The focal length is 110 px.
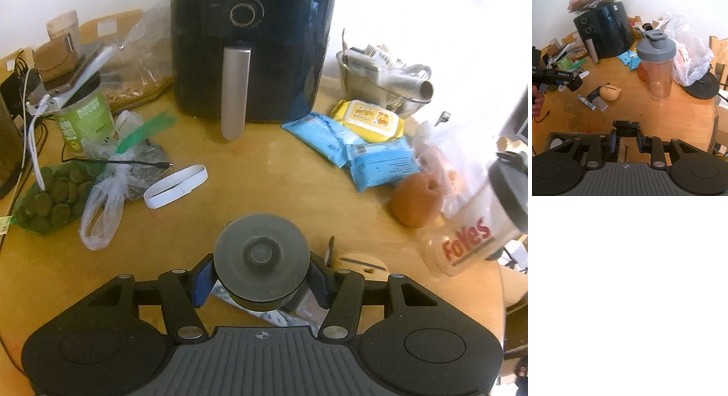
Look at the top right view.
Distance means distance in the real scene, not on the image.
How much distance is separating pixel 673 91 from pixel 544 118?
567 mm

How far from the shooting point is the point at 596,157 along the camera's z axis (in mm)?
61

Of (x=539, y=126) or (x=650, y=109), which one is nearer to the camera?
(x=650, y=109)

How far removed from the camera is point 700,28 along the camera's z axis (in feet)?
1.52

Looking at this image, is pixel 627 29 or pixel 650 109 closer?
pixel 650 109

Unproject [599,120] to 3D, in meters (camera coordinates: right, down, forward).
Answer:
(-0.095, 0.071, 0.347)

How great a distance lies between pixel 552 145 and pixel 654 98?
333 mm

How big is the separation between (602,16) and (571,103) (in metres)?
0.41

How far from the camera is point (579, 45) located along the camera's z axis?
27.67 inches

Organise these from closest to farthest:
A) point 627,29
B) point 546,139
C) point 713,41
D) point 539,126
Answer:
1. point 546,139
2. point 713,41
3. point 539,126
4. point 627,29

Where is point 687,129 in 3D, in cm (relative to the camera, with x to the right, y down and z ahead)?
(15.4, 8.2, 26.6)

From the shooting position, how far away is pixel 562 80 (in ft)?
0.88

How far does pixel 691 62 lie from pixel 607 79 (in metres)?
0.34

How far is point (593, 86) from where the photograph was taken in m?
0.46

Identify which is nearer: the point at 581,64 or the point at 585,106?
the point at 585,106

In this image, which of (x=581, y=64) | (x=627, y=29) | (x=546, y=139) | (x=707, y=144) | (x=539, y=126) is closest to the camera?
(x=707, y=144)

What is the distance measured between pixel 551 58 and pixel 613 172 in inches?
26.35

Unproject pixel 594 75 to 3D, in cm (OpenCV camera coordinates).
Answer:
(-16.8, -10.6, 51.0)

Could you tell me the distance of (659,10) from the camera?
0.54 meters

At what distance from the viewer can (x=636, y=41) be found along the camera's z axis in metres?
0.64

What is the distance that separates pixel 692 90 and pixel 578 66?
585 mm

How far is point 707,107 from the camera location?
11.27 inches

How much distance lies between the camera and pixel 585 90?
18.00 inches
